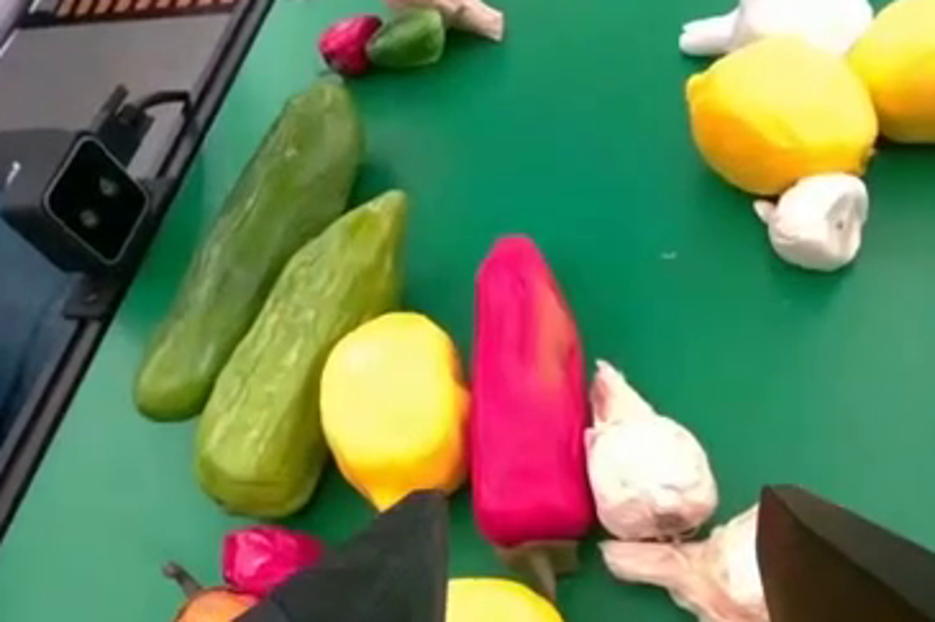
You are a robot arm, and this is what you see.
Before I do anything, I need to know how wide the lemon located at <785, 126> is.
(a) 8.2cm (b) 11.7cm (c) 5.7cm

(c)

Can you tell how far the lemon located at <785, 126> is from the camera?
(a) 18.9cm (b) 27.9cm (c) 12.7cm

(b)

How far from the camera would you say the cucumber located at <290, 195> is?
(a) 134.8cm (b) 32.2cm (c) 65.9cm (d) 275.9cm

(b)

